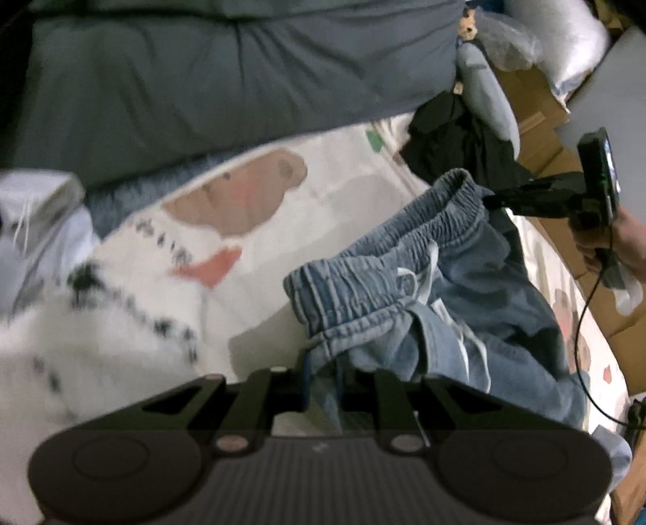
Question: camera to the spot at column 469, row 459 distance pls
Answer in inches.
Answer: 1.9 in from the camera.

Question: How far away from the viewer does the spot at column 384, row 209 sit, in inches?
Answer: Somewhere near 15.0 in.

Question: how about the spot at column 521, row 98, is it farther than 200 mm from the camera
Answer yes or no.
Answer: yes

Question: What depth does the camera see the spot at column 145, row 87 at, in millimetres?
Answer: About 204 mm.

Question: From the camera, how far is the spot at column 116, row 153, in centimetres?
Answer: Estimated at 23.3 cm.

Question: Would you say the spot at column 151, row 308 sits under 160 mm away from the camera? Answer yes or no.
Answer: no

